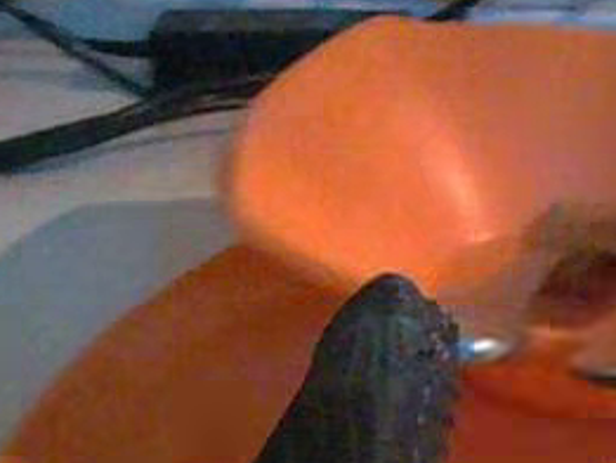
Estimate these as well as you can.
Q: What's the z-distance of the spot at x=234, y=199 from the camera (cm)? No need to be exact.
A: 21 cm.
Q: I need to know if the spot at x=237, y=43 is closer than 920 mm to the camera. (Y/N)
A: Y.
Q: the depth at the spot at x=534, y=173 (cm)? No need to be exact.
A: 29 cm.
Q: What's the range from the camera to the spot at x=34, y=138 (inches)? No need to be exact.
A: 16 in.
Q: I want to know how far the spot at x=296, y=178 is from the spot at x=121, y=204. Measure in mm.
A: 140 mm.
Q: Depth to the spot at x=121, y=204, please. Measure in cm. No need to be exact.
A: 37 cm.
